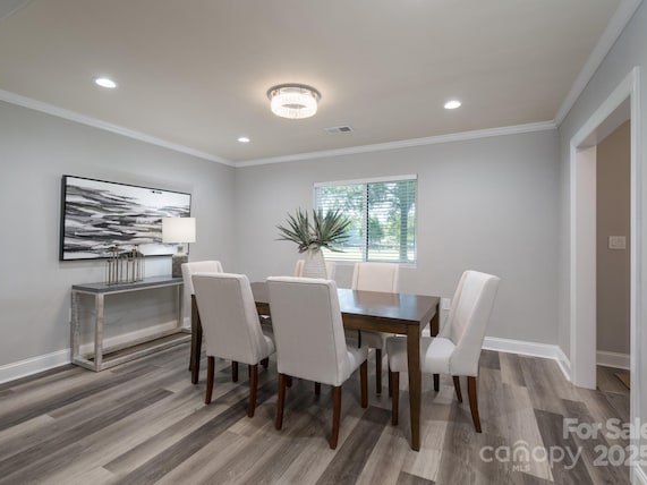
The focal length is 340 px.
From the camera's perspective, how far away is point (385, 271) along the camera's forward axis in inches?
129

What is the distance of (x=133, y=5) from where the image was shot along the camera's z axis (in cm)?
170

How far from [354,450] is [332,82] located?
2.47 m

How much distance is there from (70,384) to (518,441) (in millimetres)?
3317

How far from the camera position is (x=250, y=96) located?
9.16 feet

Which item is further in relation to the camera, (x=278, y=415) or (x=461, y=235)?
(x=461, y=235)

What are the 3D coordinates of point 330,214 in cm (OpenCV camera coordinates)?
(5, -22, 275)

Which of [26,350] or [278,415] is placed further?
[26,350]

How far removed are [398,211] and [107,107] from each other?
323 centimetres

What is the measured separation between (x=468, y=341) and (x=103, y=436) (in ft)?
7.49

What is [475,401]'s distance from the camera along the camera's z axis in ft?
6.97

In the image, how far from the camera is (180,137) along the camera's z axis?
3961 mm

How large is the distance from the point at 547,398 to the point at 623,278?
1.51 m

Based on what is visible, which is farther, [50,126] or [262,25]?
[50,126]

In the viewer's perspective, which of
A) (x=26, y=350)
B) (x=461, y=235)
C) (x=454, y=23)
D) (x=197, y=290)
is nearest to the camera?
(x=454, y=23)

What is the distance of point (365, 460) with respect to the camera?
1.85m

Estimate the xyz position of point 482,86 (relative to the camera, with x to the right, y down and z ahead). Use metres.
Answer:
(1.22, -1.20, 2.63)

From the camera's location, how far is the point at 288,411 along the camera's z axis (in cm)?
237

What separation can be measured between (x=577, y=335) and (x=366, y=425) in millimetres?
1916

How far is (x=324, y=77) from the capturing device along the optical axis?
2.47 m

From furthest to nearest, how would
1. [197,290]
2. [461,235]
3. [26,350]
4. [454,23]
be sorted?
[461,235] → [26,350] → [197,290] → [454,23]

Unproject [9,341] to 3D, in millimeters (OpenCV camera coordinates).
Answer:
(-2662, 842, 2821)

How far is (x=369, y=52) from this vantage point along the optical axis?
2139 mm
